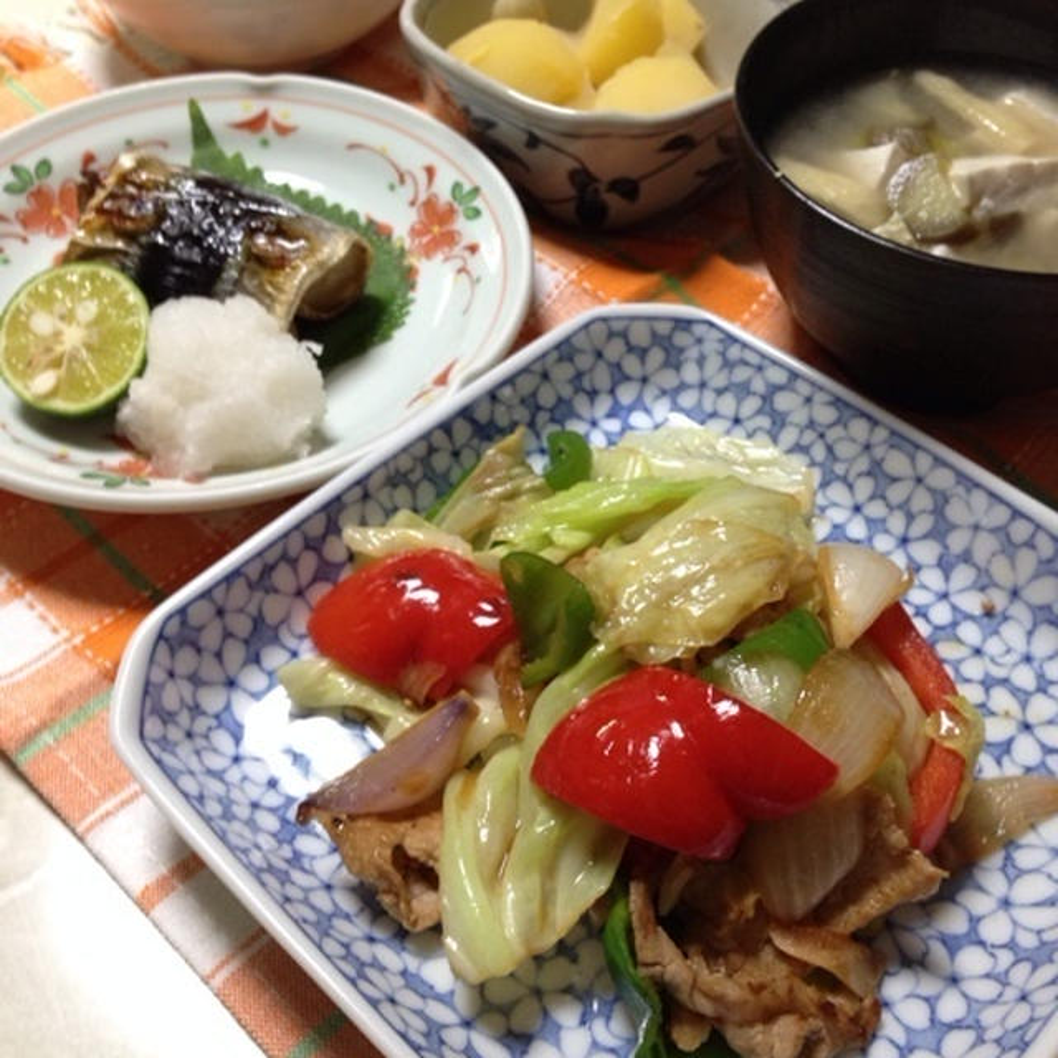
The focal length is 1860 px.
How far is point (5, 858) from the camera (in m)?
0.419
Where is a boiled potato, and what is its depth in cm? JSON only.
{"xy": [526, 58], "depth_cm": 55.3}
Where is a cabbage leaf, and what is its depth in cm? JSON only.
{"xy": [521, 845], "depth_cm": 38.0}
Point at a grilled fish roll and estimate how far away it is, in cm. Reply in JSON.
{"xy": [217, 242], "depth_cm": 52.9}
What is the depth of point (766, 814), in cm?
37.0
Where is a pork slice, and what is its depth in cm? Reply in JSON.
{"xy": [751, 986], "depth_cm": 36.4}
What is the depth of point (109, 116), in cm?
58.2
